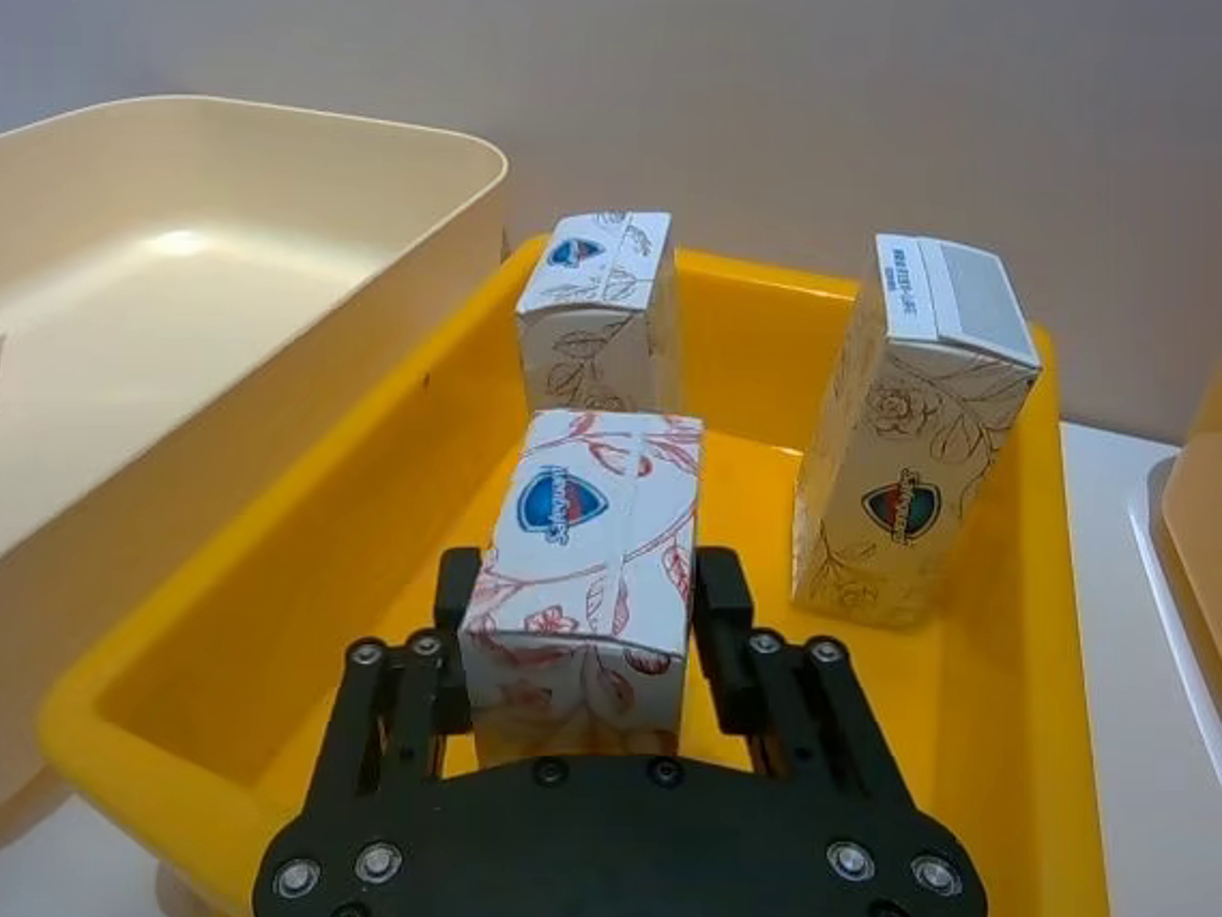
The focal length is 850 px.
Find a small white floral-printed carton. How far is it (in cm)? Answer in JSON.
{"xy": [937, 368], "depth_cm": 19.8}
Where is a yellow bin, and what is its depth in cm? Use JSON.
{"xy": [183, 724], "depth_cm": 18.0}
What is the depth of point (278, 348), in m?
0.24
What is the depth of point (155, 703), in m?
0.17
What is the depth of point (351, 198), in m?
0.43
